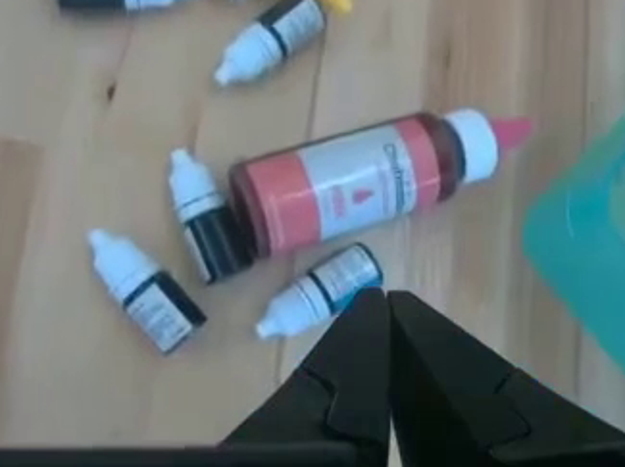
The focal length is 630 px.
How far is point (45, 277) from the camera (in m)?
0.216
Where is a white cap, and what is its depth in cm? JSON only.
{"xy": [470, 123], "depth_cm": 23.2}
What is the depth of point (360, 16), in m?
0.262
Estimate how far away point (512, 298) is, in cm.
25.5
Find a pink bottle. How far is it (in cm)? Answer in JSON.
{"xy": [333, 185], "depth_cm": 21.0}
